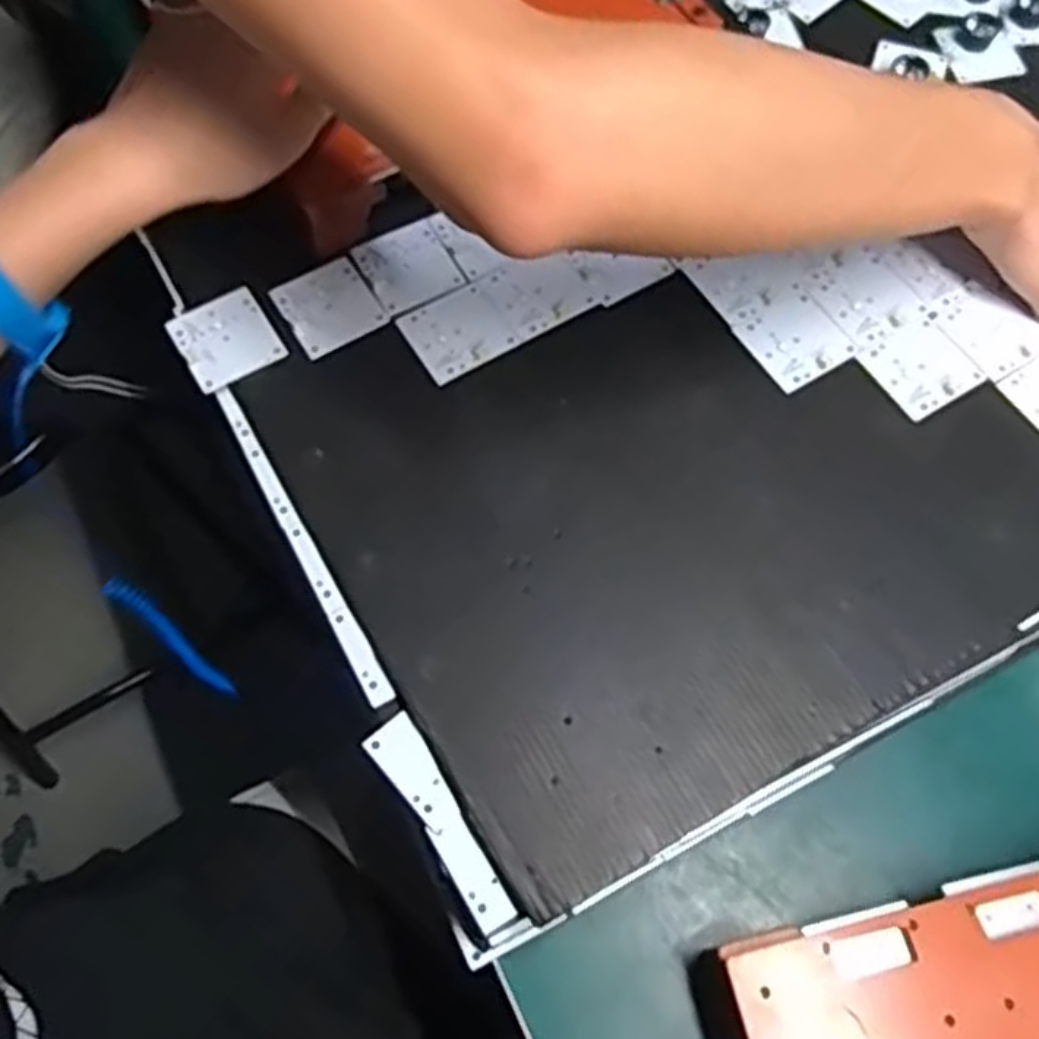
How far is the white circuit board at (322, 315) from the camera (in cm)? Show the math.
Opposite edges: (290, 327), (369, 287)
True size ≈ 4.5 cm
Size in pixels = √((369 - 290)² + (327 - 287)²) = 89 px
Focal length ≈ 960 px
Depth = focal length × true size / size in pixels = 960 × 4.5 / 89 = 48.5 cm
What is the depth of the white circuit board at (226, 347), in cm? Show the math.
Opposite edges: (183, 359), (267, 317)
True size ≈ 4.6 cm
Size in pixels = √((267 - 183)² + (359 - 317)²) = 94 px
Depth = focal length × true size / size in pixels = 960 × 4.6 / 94 = 47.0 cm
